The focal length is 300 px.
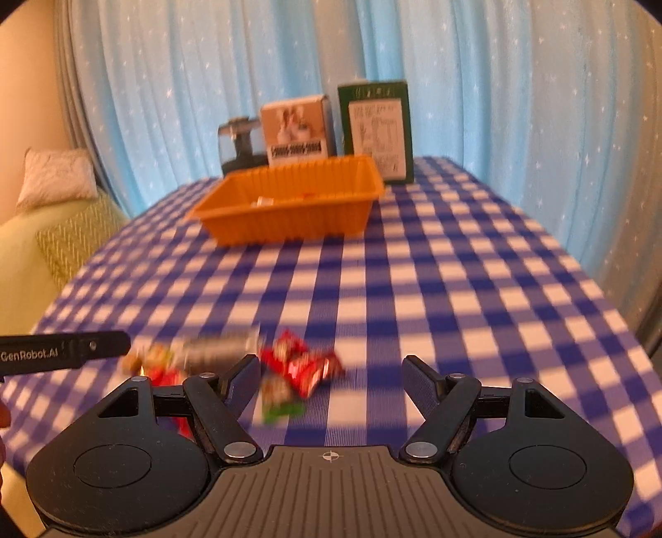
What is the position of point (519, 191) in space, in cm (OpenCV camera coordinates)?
(56.1, -28.3, 76.7)

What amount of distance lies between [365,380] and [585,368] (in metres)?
0.194

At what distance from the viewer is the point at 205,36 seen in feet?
2.375

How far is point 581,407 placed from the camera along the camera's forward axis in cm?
16.4

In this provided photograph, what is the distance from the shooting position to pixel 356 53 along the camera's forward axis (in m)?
0.636

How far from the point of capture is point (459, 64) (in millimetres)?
593

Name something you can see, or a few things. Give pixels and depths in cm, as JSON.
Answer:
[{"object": "red candies", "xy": [302, 364], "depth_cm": 23.1}, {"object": "tray", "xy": [290, 219], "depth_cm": 39.9}]

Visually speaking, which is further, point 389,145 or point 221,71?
point 221,71

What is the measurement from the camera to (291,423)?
0.205 meters

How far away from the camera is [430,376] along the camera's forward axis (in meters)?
0.097

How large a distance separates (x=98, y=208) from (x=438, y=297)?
144.9cm

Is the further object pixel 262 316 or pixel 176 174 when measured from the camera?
pixel 176 174

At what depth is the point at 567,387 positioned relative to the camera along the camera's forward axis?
0.182m

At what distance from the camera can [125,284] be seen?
0.398m

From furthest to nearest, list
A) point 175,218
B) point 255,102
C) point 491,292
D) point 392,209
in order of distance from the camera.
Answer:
point 255,102
point 175,218
point 392,209
point 491,292

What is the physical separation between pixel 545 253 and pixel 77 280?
0.756 m

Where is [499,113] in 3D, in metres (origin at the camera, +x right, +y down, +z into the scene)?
(0.465, -0.475, 0.662)

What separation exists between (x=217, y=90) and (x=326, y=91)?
43.2cm
